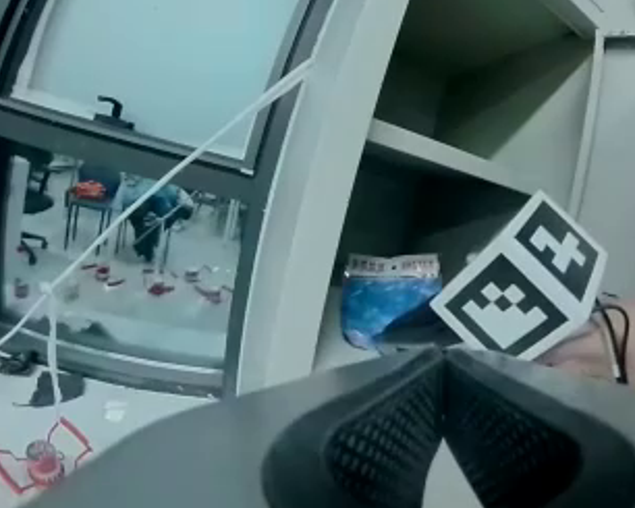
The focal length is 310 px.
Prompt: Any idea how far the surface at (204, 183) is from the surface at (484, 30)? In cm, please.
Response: 77.1 centimeters

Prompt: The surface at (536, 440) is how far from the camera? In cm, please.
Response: 5.7 centimeters

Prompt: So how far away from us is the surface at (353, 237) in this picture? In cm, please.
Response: 65.8 centimeters

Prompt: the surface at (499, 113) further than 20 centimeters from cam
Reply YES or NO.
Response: YES

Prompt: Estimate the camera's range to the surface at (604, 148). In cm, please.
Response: 22.8 centimeters

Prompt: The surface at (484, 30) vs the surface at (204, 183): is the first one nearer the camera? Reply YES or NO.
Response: YES

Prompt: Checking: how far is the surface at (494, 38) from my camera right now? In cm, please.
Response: 34.8 centimeters

